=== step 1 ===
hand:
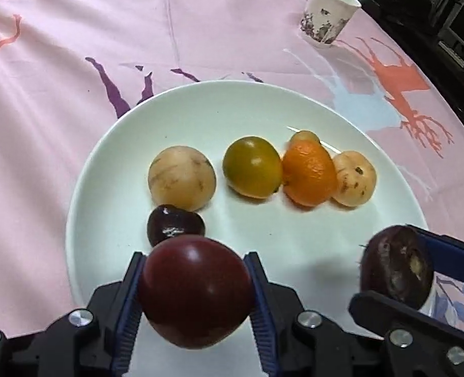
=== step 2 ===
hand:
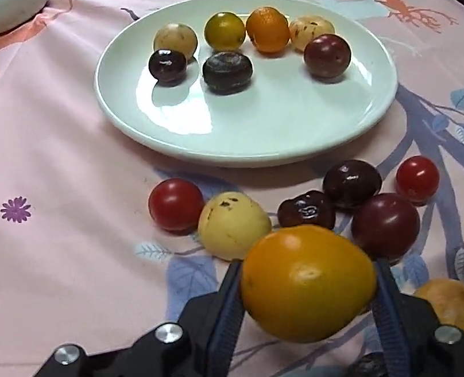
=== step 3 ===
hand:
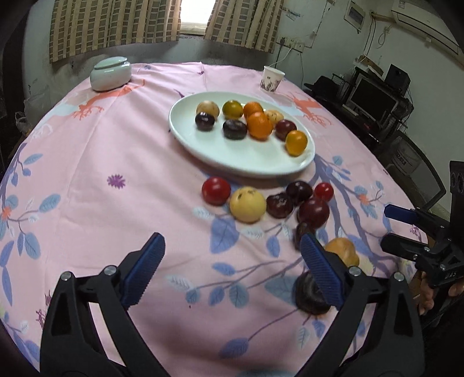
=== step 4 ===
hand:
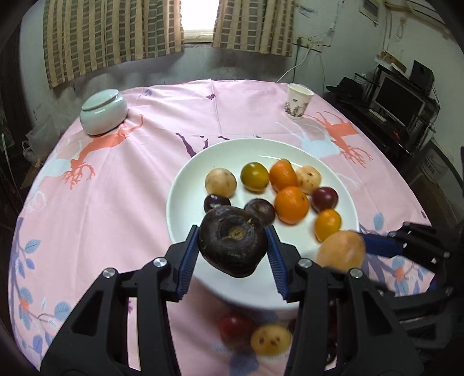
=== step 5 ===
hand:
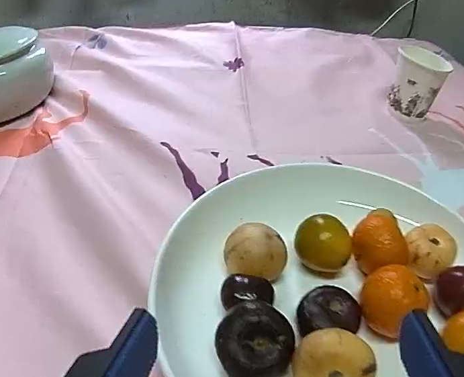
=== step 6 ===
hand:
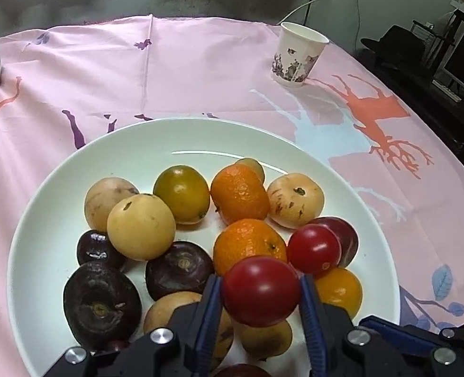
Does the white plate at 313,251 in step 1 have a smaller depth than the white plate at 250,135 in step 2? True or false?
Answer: true
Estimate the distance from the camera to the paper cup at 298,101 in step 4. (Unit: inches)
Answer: 15.4 in
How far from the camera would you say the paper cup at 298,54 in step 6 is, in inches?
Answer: 14.3 in
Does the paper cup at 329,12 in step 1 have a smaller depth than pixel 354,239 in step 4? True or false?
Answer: false
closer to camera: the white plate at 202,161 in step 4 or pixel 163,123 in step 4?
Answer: the white plate at 202,161 in step 4
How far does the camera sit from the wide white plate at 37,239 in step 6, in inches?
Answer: 6.2 in
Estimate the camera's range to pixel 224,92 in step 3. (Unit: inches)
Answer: 14.1 in
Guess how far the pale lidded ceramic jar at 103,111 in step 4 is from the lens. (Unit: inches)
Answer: 12.3 in
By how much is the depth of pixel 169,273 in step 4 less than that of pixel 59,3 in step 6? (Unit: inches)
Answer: 25.7 in
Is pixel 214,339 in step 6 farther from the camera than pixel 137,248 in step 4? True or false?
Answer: false
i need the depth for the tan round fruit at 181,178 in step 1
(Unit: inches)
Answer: 7.0 in
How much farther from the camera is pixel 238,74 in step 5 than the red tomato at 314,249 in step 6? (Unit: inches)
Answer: 14.8 in
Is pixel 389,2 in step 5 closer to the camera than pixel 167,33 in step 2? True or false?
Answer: false
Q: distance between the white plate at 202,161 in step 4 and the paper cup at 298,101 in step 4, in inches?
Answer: 11.9 in
